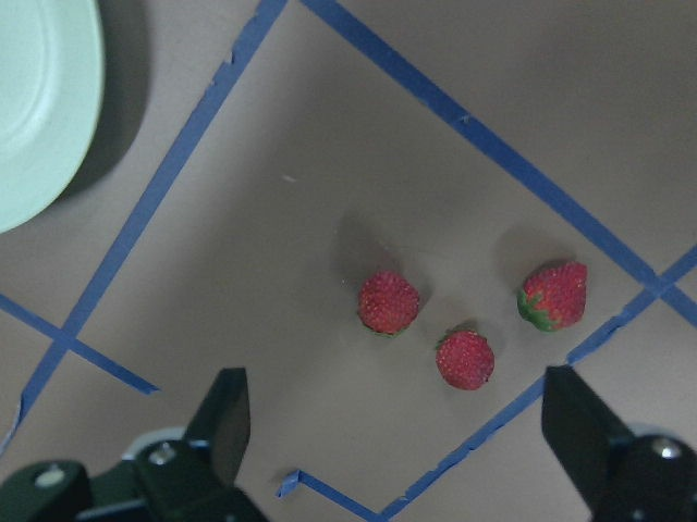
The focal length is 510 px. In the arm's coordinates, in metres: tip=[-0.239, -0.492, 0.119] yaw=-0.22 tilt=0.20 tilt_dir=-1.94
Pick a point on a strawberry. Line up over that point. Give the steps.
Strawberry: at (552, 294)
Going straight down, the gripper lands at: (389, 246)
Gap right in the picture: about 0.079 m
Gap up in the picture: about -0.016 m
Picture right, in the arm's axes = (cos(yaw), sin(yaw)) = (cos(-0.22), sin(-0.22)) = (0.976, -0.218)
Picture up, in the arm's axes = (-sin(yaw), cos(yaw)) = (0.218, 0.976)
Move = gap right * picture right + gap up * picture up = 0.079 * (0.976, -0.218) + (-0.016) * (0.218, 0.976) = (0.074, -0.033) m
Target = tip + move = (-0.239, -0.492) + (0.074, -0.033) = (-0.165, -0.525) m
Length of the move = sqrt(0.074^2 + (-0.033)^2) = 0.081 m
Already lined up (within 0.02 m)? 0.081 >= 0.02, so no
